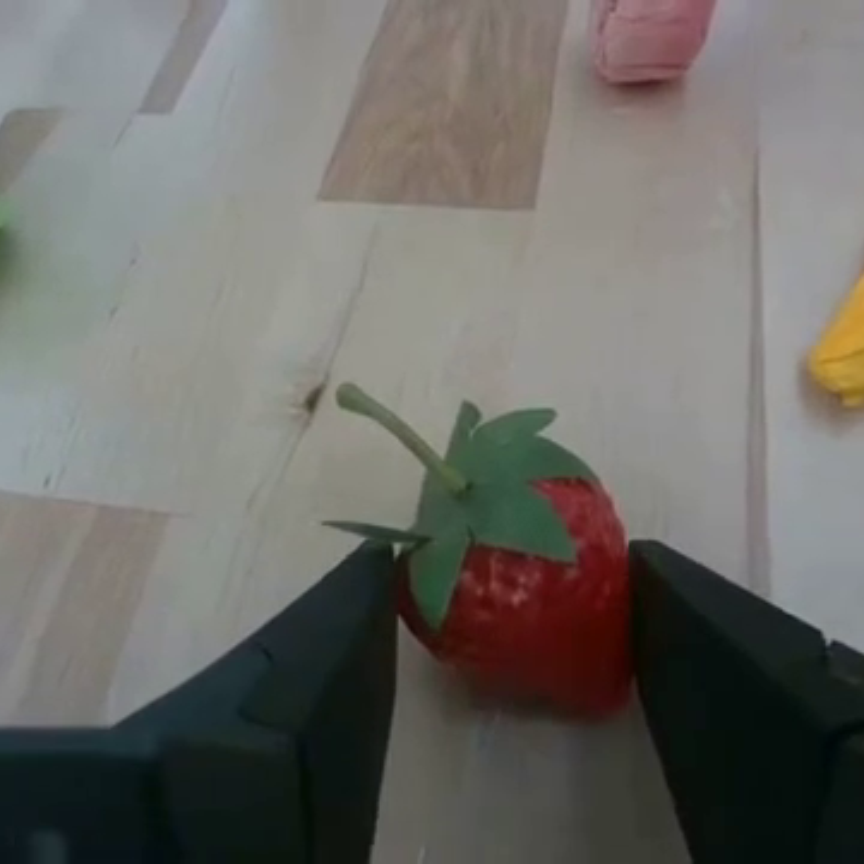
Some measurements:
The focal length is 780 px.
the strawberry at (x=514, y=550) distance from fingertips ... 1.2cm.
